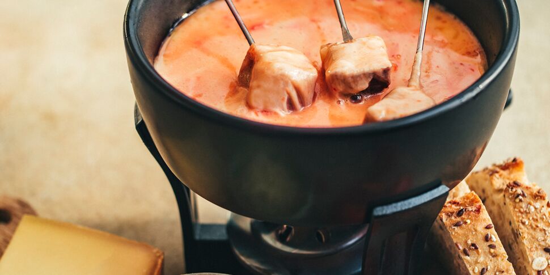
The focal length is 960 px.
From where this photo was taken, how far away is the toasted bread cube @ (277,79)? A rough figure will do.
Roughly 0.42 meters.

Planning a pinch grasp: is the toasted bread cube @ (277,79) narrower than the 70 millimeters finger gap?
Yes

